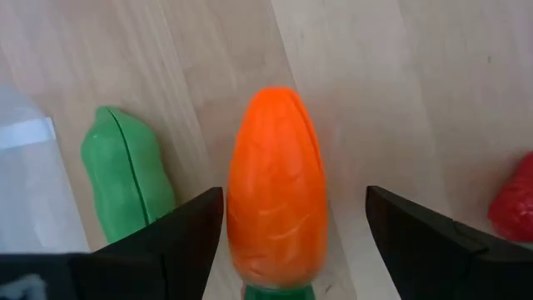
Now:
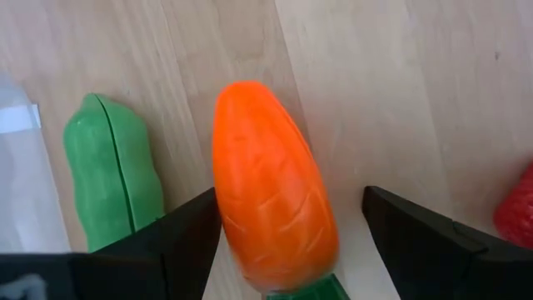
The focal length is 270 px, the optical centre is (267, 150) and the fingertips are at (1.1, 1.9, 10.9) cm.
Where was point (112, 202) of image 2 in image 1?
[128, 207]
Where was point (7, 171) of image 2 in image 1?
[25, 178]
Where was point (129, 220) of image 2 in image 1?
[145, 221]
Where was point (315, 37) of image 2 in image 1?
[312, 43]
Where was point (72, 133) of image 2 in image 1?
[89, 146]
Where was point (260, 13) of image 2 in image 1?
[260, 23]
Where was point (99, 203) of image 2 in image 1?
[117, 208]
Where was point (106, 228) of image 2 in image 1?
[124, 229]
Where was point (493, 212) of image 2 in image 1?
[487, 208]
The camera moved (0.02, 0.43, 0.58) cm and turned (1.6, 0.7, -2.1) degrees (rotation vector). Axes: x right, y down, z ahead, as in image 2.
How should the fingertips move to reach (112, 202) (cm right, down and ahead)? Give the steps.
Match in image 1: (128, 207)
Lens distortion: small
Corrected for the turn = (128, 207) rotated by (-1.6, -0.7, 2.1) degrees = (121, 210)
Parallax in x = 121 - 112 = 9 px, too small to triangulate
Depth ≈ 9.5 cm
Right of the camera = (x - centre x) · depth / focal length = (112 - 267) · 9.5 / 270 = -5.5 cm
Down from the camera = (y - centre y) · depth / focal length = (202 - 150) · 9.5 / 270 = 1.8 cm
From the fingertips = (right, down, depth) - fingertips = (-5.5, 1.8, 9.5) - (1.1, 1.9, 10.9) = (-6.6, -0.1, -1.4) cm
Between the fingers? no
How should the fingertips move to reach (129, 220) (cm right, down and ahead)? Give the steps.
Match in image 1: (145, 221)
Lens distortion: small
Corrected for the turn = (145, 221) rotated by (-1.6, -0.7, 2.1) degrees = (137, 225)
Parallax in x = 137 - 129 = 8 px, too small to triangulate
Depth ≈ 9.7 cm
Right of the camera = (x - centre x) · depth / focal length = (129 - 267) · 9.7 / 270 = -5.0 cm
Down from the camera = (y - centre y) · depth / focal length = (220 - 150) · 9.7 / 270 = 2.5 cm
From the fingertips = (right, down, depth) - fingertips = (-5.0, 2.5, 9.7) - (1.1, 1.9, 10.9) = (-6.1, 0.6, -1.2) cm
Between the fingers? no
